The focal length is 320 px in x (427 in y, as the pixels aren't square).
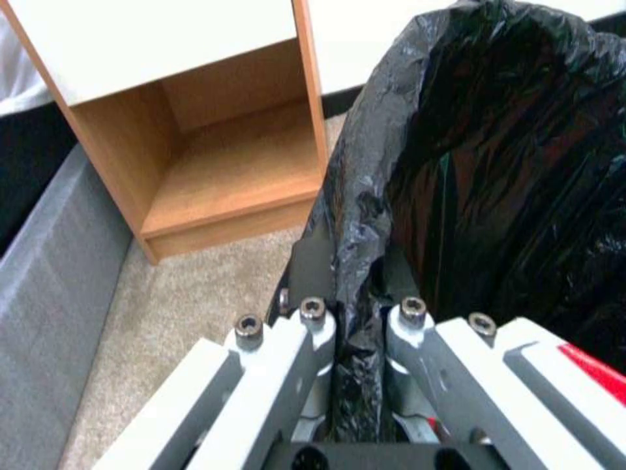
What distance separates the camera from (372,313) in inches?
3.64

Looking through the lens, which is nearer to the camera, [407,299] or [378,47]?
[407,299]

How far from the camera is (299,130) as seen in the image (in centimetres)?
72.7

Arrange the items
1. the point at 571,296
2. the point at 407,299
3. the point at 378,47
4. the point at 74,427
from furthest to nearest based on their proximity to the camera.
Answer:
the point at 378,47, the point at 74,427, the point at 571,296, the point at 407,299

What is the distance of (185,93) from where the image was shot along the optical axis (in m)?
0.80

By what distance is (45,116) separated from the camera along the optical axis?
558mm

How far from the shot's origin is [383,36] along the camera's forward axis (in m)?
0.76

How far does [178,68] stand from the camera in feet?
1.52

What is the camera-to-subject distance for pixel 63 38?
0.43 m

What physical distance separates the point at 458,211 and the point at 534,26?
83 millimetres

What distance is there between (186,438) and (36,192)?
63.5 centimetres

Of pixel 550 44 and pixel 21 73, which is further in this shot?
pixel 21 73

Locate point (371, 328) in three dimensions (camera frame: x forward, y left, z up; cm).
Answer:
(9.0, -1.7, -2.0)

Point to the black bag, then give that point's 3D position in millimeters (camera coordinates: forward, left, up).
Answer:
(456, 162), at (187, -85, 32)

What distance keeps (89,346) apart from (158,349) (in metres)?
0.12

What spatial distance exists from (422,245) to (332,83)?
0.69 metres

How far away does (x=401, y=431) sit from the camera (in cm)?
9.3

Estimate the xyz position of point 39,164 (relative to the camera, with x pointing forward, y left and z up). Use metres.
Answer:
(0.535, 0.463, 0.089)
